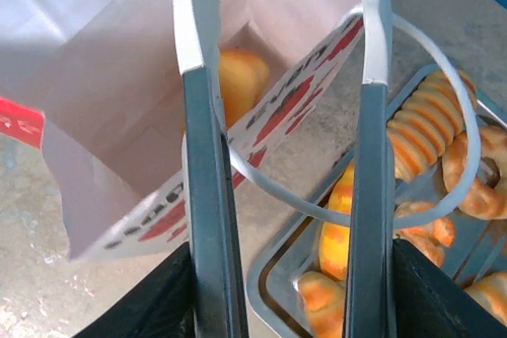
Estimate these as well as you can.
Input: Which border of the frame, left or right, lies furthest from the bag at 69,40?
Output: Right.
Input: Which way should the camera turn, left or right, for the bag at 69,40 to leave the frame before whatever is at the centre of the current view does?
Output: Right.
Input: Suppose the grey metal tray at 486,248 moved straight down the image without any sideways drift. Would it end up in the right half of the frame?
Output: Yes.
Input: The grey metal tray at 486,248 would linger in the frame longest under a pan in which direction, left or right?
Output: Right.
